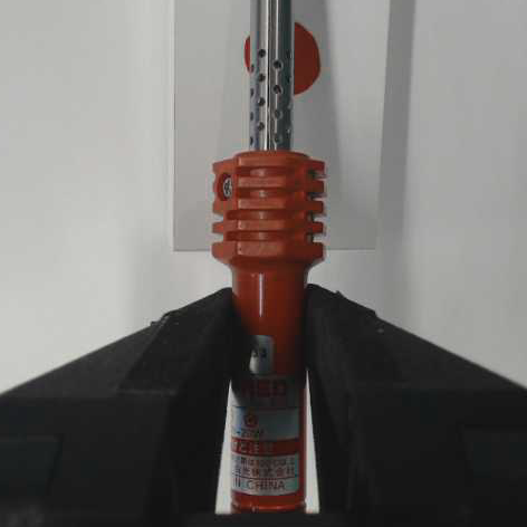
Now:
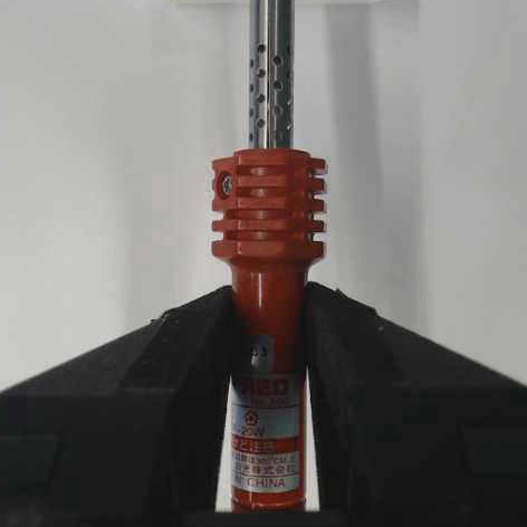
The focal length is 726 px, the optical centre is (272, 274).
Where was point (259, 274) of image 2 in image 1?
moved
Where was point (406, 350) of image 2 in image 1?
on the gripper
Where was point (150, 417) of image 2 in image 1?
on the gripper
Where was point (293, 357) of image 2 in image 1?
moved
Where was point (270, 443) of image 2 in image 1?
moved
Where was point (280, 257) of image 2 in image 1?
moved
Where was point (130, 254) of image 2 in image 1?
hidden
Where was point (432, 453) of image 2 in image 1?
on the gripper
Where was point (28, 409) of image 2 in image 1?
on the gripper
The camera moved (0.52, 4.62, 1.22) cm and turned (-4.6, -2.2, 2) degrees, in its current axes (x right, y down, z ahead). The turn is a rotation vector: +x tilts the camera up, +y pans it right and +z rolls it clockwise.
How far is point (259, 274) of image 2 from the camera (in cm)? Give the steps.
Same point in image 1: it moved, so can't triangulate
Estimated depth ≈ 14.9 cm
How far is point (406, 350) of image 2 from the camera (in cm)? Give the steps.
Same point in image 1: it moves with the camera, so can't triangulate
Estimated depth ≈ 10.5 cm
